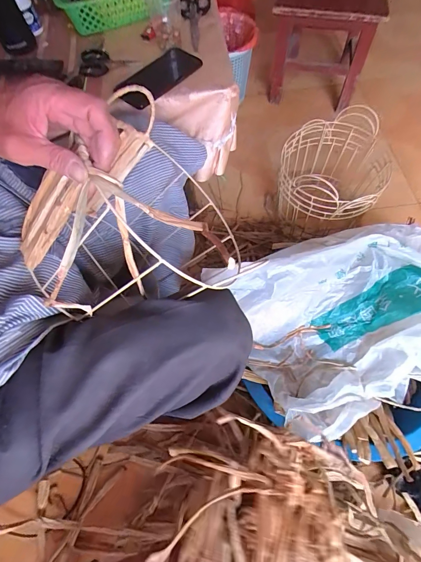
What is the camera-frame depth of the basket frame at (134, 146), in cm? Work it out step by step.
Edge pixels: (117, 90), (225, 288)
Actual size parallel to the image plane ≈ 26.2 cm
Size in pixels = √((225 - 117)² + (288 - 90)²) = 226 px
Focal length ≈ 310 px
Distance from the camera = focal length × actual size / size in pixels = 310 × 26.2 / 226 = 35.9 cm
